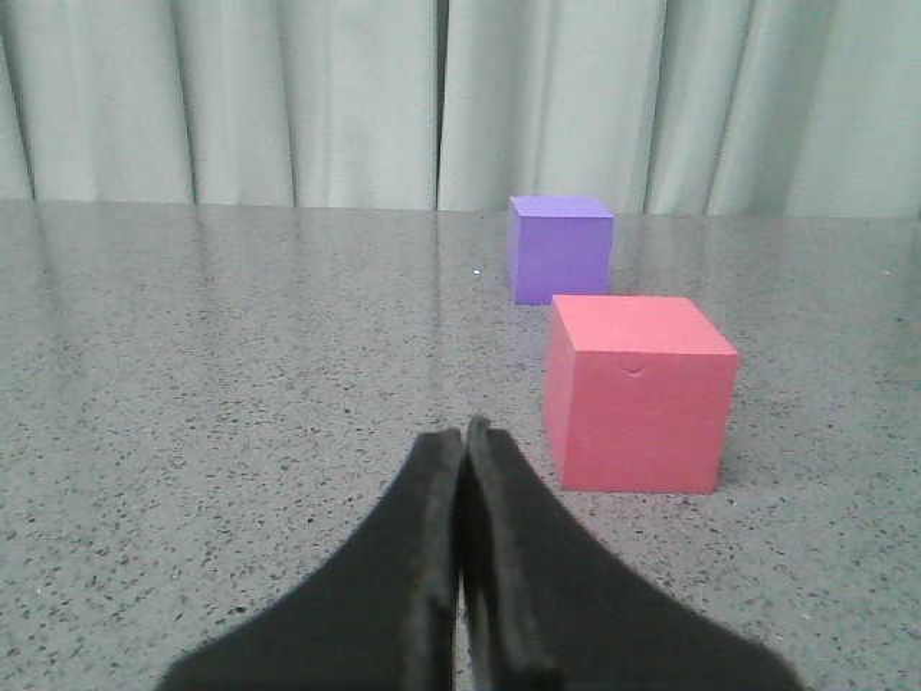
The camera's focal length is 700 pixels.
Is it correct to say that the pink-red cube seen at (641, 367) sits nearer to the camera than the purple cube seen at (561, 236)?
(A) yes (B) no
A
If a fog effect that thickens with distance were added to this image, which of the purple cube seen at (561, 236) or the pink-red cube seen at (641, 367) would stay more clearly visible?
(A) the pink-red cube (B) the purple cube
A
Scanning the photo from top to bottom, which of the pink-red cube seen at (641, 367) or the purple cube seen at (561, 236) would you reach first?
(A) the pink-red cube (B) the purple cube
B
